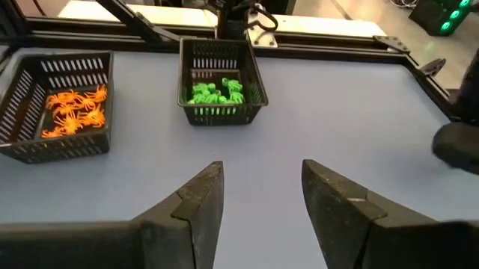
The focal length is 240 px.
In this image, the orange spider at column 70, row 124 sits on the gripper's left.
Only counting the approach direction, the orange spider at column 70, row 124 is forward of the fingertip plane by 0.194 m.
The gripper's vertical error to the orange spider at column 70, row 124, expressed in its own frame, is 0.042 m down.
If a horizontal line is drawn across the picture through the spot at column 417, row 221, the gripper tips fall above it.
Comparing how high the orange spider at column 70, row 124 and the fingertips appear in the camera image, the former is higher.
